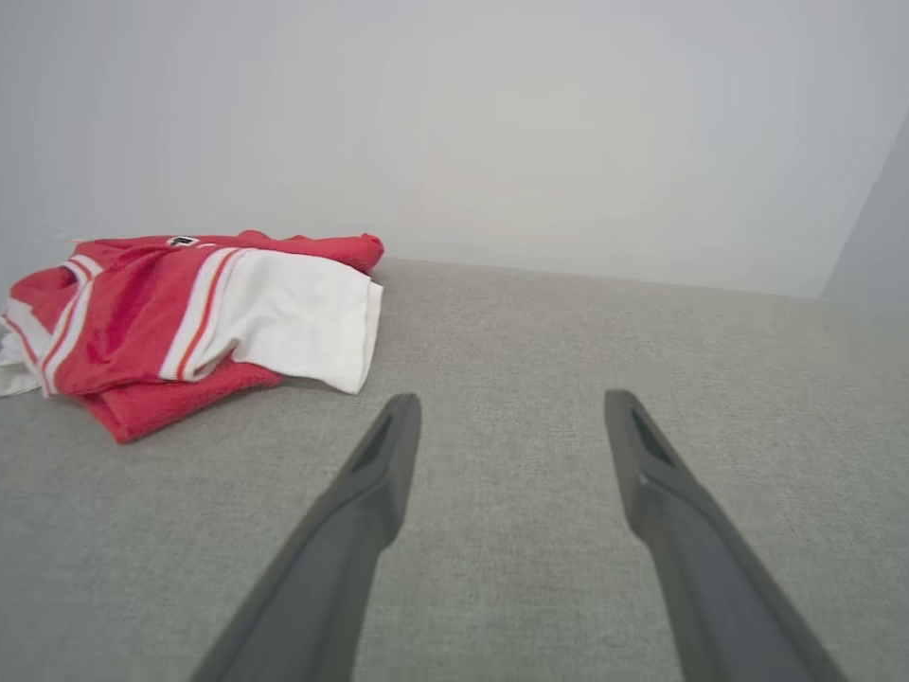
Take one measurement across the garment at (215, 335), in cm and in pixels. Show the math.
Real span ≈ 22.8 cm
Edge pixels: (2, 346), (376, 327)
Span in pixels = √((376 − 2)² + (346 − 327)²) = 374 px
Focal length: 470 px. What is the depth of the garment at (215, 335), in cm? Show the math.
Distance from the camera = focal length × real span / span in pixels = 470 × 22.8 / 374 = 28.7 cm
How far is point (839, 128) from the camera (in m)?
0.597
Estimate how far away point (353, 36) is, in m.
0.533
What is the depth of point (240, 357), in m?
0.264
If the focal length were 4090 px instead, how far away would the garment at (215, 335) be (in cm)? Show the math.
Distance from the camera = focal length × real span / span in pixels = 4090 × 22.8 / 374 = 249.3 cm
